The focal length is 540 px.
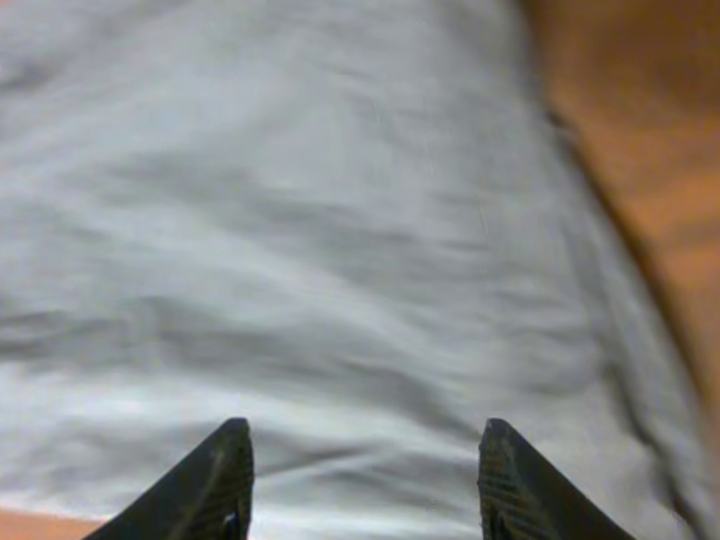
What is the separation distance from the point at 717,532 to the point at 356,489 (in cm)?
15.0

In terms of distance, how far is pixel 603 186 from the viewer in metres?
0.205

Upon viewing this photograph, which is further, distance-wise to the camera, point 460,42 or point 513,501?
point 460,42

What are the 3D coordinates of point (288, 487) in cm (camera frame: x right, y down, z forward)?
(-3.6, 11.1, 27.5)

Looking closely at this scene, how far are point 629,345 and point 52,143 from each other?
0.320m

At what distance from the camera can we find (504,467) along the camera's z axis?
3.14 inches

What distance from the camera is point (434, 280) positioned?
9.25 inches

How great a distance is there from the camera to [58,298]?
0.323 m

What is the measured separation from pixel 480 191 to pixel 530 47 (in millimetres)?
59

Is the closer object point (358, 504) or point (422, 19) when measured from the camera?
point (422, 19)

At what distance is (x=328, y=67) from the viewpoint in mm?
243

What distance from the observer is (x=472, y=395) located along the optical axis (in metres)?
0.234

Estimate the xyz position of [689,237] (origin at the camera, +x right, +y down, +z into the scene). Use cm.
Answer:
(12.2, -1.2, 19.6)

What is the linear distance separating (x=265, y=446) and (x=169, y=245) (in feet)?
0.383

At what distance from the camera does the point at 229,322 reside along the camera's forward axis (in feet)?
0.911

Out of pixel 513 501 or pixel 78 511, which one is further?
pixel 78 511

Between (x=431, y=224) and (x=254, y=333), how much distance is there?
4.20 inches

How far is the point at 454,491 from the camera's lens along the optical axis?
24.1cm

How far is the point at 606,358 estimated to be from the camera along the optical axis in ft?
0.694

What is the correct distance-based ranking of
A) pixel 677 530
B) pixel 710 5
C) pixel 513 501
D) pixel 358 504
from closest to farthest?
1. pixel 513 501
2. pixel 710 5
3. pixel 677 530
4. pixel 358 504

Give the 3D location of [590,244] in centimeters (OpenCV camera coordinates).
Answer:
(9.1, -1.0, 20.9)

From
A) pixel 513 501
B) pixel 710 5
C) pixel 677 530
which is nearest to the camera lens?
pixel 513 501

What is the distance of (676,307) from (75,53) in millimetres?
325
